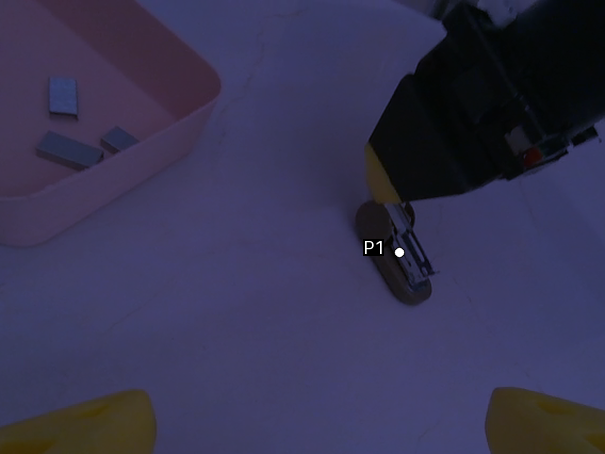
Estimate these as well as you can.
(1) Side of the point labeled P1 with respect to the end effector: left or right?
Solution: right
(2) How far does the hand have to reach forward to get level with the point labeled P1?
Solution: 14.9 cm
